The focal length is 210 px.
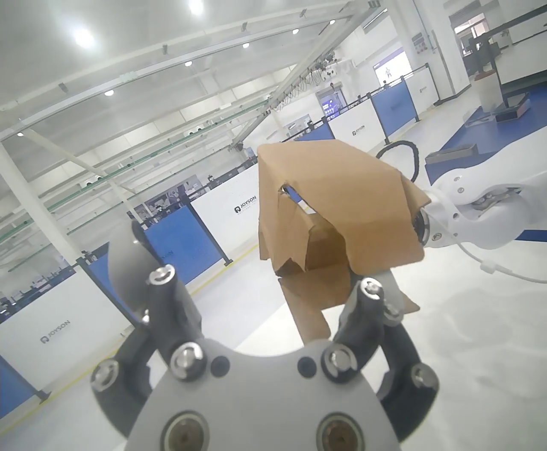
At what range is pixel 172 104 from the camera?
4.713 metres

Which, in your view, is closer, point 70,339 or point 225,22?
point 70,339

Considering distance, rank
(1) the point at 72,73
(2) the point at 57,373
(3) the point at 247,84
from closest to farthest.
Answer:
(2) the point at 57,373 → (1) the point at 72,73 → (3) the point at 247,84

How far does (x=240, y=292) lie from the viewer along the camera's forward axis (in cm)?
226.7

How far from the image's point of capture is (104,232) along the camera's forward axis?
15.664 ft

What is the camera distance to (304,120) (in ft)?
20.176

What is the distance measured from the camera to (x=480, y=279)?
363 millimetres

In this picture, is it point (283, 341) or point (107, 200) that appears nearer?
point (283, 341)

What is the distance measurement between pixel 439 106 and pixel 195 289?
22.050 feet

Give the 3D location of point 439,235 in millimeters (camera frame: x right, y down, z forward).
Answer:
(209, 11, 238)

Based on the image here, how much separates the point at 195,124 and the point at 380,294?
6.527 metres

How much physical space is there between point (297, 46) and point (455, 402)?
7.602m

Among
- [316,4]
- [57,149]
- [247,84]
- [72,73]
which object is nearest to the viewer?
[72,73]

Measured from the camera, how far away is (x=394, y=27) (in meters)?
4.373

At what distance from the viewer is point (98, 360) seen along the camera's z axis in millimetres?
2549

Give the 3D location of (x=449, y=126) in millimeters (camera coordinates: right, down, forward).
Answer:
(3102, -1674, 3246)

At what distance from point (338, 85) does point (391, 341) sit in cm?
754.1

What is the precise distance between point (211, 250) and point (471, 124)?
9.964 ft

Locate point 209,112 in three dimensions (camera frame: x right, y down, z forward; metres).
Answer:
(-1.570, -3.145, 5.625)

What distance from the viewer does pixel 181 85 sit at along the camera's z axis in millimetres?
4698

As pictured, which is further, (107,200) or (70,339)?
(107,200)

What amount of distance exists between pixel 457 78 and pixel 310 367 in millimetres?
7108

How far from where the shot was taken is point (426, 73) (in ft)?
14.735
